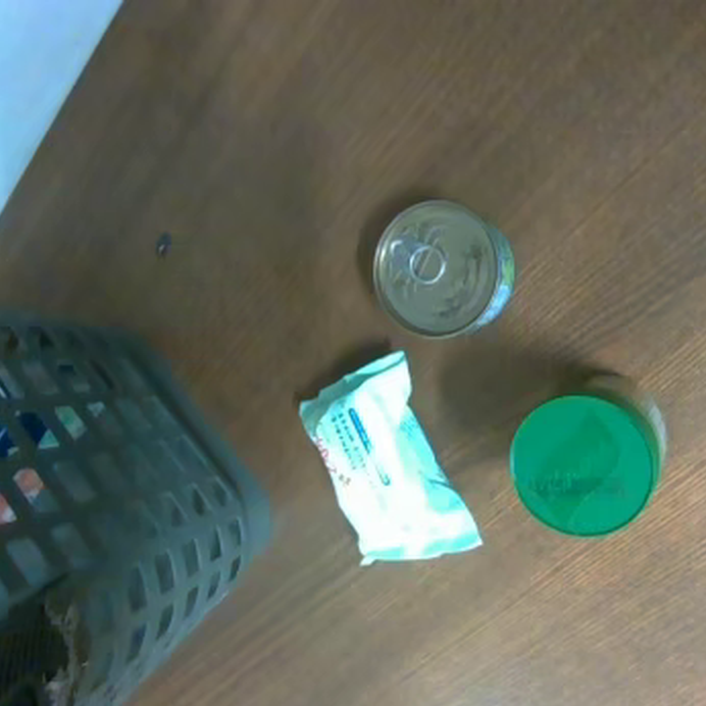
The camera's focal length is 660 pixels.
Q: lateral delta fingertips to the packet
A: Left: 1.8 cm
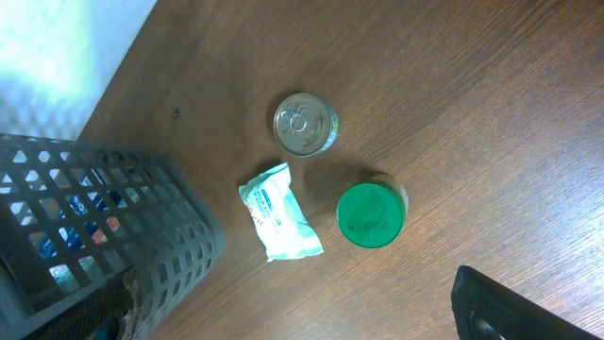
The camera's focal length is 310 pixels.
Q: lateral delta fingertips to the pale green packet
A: Left: 1.8 cm
